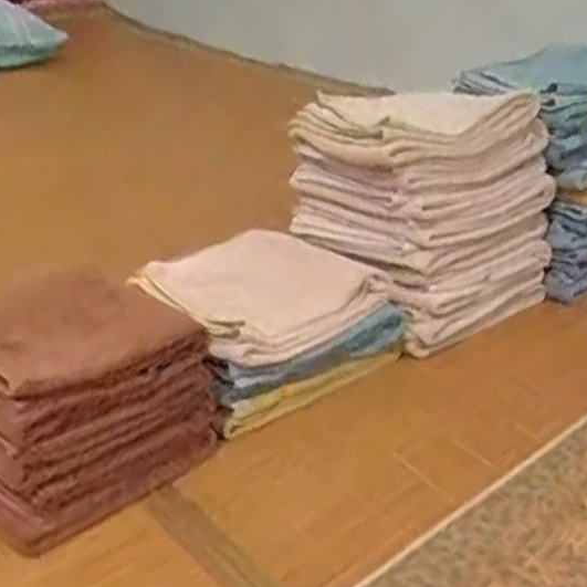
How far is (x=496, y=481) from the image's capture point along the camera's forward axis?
1.977 feet

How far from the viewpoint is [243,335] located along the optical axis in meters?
0.63

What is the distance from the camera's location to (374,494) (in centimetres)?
60.5

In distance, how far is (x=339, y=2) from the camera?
1.49 meters

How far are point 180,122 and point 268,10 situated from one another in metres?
0.28

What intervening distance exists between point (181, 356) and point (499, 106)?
1.138ft

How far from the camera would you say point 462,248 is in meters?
0.74

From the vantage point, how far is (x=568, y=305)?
31.65 inches

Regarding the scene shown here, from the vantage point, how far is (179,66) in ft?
5.52

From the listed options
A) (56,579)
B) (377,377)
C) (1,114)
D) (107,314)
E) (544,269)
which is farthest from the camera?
(1,114)

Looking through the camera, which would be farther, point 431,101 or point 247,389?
point 431,101

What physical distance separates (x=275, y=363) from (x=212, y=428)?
6.5 cm

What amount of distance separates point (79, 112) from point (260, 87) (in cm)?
34.1

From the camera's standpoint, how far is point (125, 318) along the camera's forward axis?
2.000 ft

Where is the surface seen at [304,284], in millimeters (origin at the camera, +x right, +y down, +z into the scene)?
(9, -7, 716)

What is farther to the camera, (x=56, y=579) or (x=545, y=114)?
(x=545, y=114)

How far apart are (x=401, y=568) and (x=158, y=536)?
0.500 feet

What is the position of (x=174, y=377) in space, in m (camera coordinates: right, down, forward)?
(-0.077, 0.055, 0.590)

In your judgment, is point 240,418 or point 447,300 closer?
point 240,418

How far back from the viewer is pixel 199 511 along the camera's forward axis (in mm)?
581

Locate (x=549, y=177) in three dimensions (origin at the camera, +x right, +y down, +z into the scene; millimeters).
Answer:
(230, -104, 774)

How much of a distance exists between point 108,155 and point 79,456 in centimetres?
119.7

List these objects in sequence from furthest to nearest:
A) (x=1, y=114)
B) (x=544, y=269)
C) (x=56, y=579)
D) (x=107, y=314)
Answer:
(x=1, y=114), (x=544, y=269), (x=107, y=314), (x=56, y=579)
